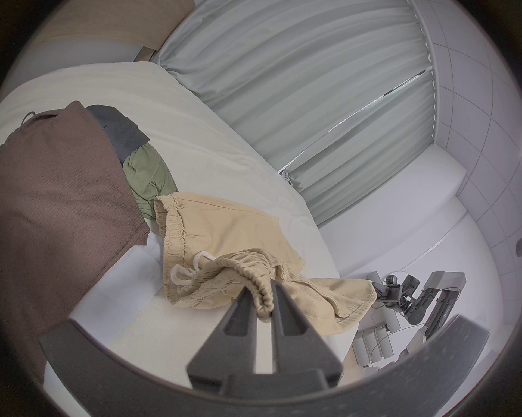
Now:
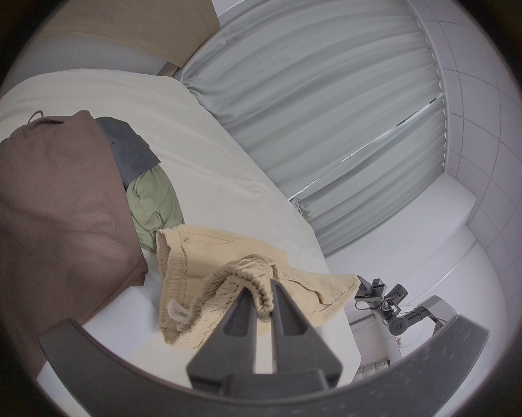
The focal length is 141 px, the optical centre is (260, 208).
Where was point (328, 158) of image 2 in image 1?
[314, 129]
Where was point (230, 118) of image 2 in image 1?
[212, 94]
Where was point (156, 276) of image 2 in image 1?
[157, 237]
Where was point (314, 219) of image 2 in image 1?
[304, 190]
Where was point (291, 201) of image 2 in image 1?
[281, 173]
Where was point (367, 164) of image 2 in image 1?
[354, 134]
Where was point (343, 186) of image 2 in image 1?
[332, 155]
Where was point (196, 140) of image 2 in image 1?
[180, 118]
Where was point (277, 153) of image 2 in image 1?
[263, 126]
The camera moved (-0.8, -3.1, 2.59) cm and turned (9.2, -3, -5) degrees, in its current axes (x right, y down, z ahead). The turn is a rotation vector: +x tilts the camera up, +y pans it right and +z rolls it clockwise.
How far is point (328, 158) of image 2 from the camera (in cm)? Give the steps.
Same point in image 1: (314, 129)
Lens distortion: too large to triangulate
Estimated depth ≈ 115.7 cm
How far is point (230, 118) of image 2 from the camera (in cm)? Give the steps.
Same point in image 1: (212, 94)
Lens distortion: too large to triangulate
Estimated depth ≈ 89.8 cm
